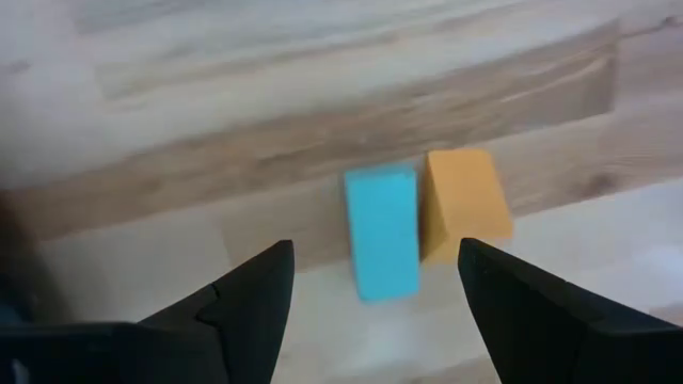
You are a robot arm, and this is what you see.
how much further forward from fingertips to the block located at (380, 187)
about 3.7 cm
